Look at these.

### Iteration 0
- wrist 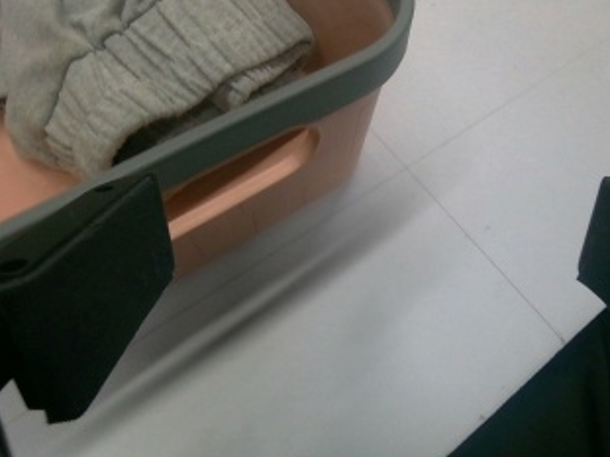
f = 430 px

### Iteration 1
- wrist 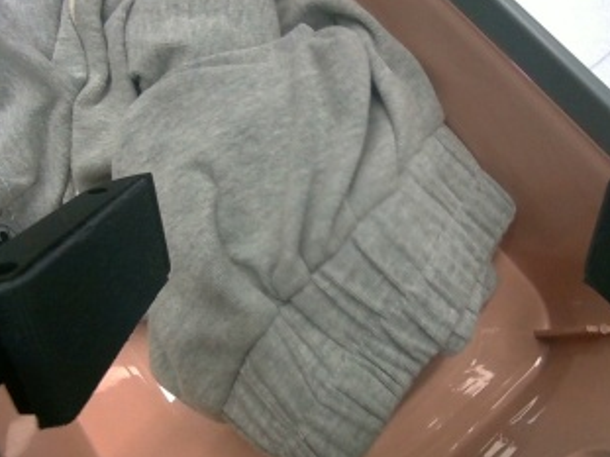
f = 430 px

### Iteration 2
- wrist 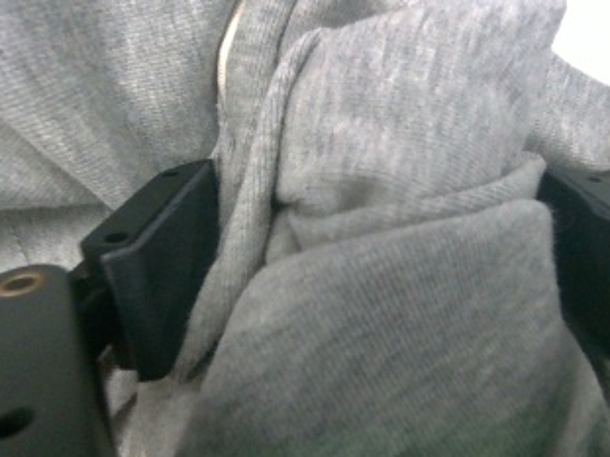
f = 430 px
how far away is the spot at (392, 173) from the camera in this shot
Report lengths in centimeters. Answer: about 5.9 cm
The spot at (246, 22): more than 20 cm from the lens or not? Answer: no
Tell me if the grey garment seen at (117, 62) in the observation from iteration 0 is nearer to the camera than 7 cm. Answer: no
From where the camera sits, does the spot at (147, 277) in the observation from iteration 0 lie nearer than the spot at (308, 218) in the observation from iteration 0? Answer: yes
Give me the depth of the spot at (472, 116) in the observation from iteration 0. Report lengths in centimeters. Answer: about 22.4 cm
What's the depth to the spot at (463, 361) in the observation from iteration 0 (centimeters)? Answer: about 17.0 cm
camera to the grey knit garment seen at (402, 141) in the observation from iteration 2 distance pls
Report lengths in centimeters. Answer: about 6.1 cm
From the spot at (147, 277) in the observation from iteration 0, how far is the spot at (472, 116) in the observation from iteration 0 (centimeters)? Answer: about 19.7 cm
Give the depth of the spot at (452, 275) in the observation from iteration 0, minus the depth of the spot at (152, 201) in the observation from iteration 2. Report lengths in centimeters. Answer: 11.5 cm
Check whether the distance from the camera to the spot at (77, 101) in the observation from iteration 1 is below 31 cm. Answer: yes
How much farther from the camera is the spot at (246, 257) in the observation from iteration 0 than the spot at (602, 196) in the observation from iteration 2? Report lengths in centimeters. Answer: 12.5 cm
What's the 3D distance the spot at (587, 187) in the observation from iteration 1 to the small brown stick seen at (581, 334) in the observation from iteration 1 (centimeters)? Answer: about 6.2 cm
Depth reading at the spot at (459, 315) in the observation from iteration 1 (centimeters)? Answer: about 12.3 cm
